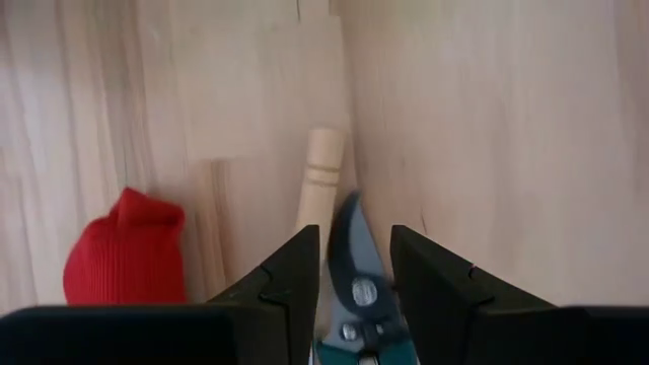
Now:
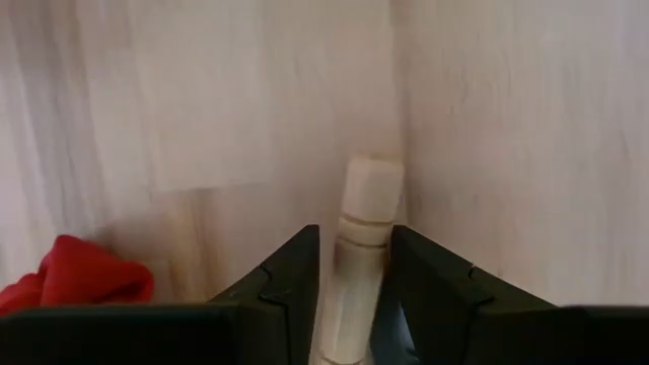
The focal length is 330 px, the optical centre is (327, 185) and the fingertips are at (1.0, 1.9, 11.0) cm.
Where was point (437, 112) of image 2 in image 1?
[374, 101]
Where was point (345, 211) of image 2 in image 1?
[308, 162]
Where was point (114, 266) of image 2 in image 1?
[159, 207]
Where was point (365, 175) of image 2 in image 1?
[321, 137]
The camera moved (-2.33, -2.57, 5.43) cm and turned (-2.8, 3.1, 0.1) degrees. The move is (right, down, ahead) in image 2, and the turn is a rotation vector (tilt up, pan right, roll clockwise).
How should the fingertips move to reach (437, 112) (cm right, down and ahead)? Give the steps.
In image 1: (374, 101)
Lens distortion: small
With the camera's turn undone = (374, 101) rotated by (2.8, -3.1, -0.1) degrees = (356, 84)
Disparity in x = 356 - 437 = -81 px
Pixels from centre = 356 - 327 = 29 px
Depth = (focal length * move right - pixels from centre * move ahead) / disparity = (330 * (-2.33) - 29 * 5.43) / (-81) = (-768.9 - 157.47) / (-81) = -926.37 / (-81) = 11.4 cm
Right of the camera = (x - centre x) * depth / focal length = (437 - 327) * 11.4 / 330 = 3.8 cm
Down from the camera = (y - centre y) * depth / focal length = (112 - 185) * 11.4 / 330 = -2.5 cm
From the fingertips = (right, down, depth) - fingertips = (3.8, -2.5, 11.4) - (1.0, 1.9, 11.0) = (2.8, -4.4, 0.4) cm
If I closed now, would that point be between the fingertips? no
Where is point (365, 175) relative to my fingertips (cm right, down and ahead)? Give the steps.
In image 1: (321, 137)
Lens distortion: small
With the camera's turn undone = (321, 137) rotated by (2.8, -3.1, -0.1) degrees = (303, 120)
Disparity in x = 303 - 365 = -62 px
Pixels from centre = 303 - 327 = -24 px
Depth = (focal length * move right - pixels from centre * move ahead) / disparity = (330 * (-2.33) - (-24) * 5.43) / (-62) = (-768.9 - (-130.32)) / (-62) = -638.58 / (-62) = 10.3 cm
Right of the camera = (x - centre x) * depth / focal length = (365 - 327) * 10.3 / 330 = 1.2 cm
Down from the camera = (y - centre y) * depth / focal length = (175 - 185) * 10.3 / 330 = -0.3 cm
From the fingertips = (right, down, depth) - fingertips = (1.2, -0.3, 10.3) - (1.0, 1.9, 11.0) = (0.2, -2.2, -0.7) cm
If I closed now, would that point be between the fingertips? no
